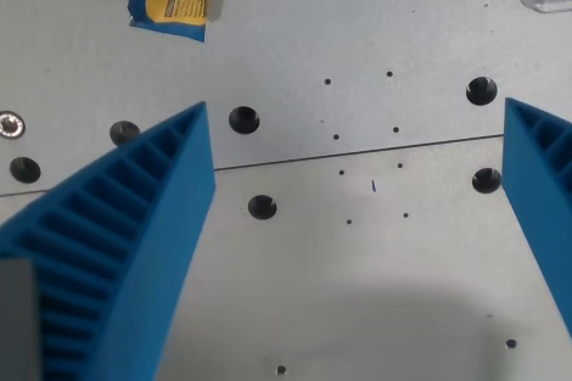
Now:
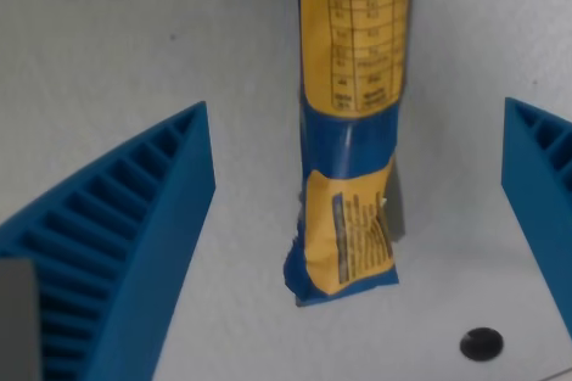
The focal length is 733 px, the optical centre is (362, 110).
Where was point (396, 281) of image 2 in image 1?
[202, 40]
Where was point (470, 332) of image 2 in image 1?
[239, 108]
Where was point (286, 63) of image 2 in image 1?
out of view
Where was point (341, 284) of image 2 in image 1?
[165, 17]
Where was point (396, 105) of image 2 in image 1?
out of view
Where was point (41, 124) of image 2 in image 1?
out of view
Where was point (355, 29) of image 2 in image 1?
out of view
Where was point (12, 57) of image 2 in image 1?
out of view
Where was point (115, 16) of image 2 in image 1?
out of view
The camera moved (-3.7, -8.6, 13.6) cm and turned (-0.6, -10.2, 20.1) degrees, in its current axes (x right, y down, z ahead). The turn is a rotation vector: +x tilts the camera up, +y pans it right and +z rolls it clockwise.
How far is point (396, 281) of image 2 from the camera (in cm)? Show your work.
Same point in image 1: (202, 40)
Lens distortion: small
Without the rotation = (202, 40) rotated by (0.6, 10.2, -20.1) degrees = (317, 70)
Shift in y = 70 - 281 = -211 px
Pixels from centre = 70 - 110 = -40 px
Depth = (focal length × move down - pixels from centre × move ahead) / shift = (733 × (-8.6) - (-40) × 13.6) / (-211) = (-6303.8 - (-544)) / (-211) = -5759.8 / (-211) = 27.3 cm
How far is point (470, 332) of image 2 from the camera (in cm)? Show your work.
Same point in image 1: (239, 108)
Lens distortion: small
Without the rotation = (239, 108) rotated by (0.6, 10.2, -20.1) degrees = (373, 120)
Shift in y = 120 - 332 = -212 px
Pixels from centre = 120 - 110 = 10 px
Depth = (focal length × move down - pixels from centre × move ahead) / shift = (733 × (-8.6) - 10 × 13.6) / (-212) = (-6303.8 - 136) / (-212) = -6439.8 / (-212) = 30.4 cm
